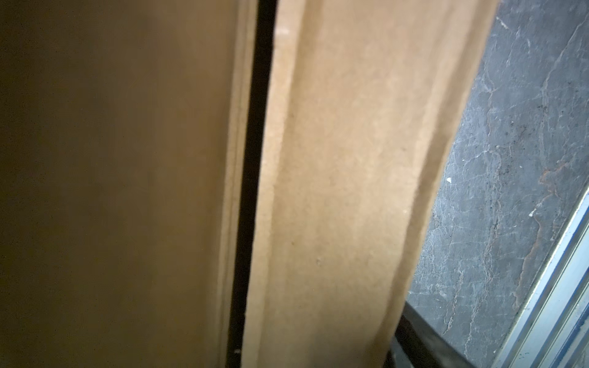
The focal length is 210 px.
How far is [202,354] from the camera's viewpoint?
6.6 centimetres

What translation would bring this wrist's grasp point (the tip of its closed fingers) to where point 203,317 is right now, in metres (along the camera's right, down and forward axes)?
(-0.028, -0.009, -0.030)

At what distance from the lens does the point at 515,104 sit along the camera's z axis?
0.194 metres

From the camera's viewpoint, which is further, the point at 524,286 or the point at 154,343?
the point at 524,286

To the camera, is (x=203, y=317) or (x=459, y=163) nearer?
(x=203, y=317)

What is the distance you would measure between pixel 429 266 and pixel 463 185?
9.3cm

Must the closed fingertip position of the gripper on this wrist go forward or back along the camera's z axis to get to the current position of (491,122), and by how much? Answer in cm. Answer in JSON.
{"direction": "forward", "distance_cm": 10.4}

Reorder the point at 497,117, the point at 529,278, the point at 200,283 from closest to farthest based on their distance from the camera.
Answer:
1. the point at 200,283
2. the point at 497,117
3. the point at 529,278

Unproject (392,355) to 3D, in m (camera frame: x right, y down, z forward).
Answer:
(0.030, 0.052, 0.063)

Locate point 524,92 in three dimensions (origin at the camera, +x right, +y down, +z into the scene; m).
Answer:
(0.214, -0.071, 0.191)

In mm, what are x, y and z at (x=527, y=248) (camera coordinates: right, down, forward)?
(250, 75, 220)

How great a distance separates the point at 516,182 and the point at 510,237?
5.6cm

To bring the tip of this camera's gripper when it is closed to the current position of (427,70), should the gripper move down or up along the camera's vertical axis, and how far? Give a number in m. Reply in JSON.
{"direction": "up", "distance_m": 0.074}

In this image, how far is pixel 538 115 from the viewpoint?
0.194 metres

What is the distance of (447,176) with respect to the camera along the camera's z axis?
212mm

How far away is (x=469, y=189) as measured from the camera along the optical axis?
213 millimetres

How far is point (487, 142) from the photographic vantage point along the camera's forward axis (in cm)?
20.2

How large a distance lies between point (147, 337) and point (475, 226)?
0.286m

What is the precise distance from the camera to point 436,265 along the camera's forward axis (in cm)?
23.3

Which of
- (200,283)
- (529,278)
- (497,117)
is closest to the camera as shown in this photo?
(200,283)

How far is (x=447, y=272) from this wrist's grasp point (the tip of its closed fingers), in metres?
0.229

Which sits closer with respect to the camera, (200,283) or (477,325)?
(200,283)

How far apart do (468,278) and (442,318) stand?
5.6cm

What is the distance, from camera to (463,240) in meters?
0.224

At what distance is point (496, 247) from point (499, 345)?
0.405 feet

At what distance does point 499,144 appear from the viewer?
0.663 ft
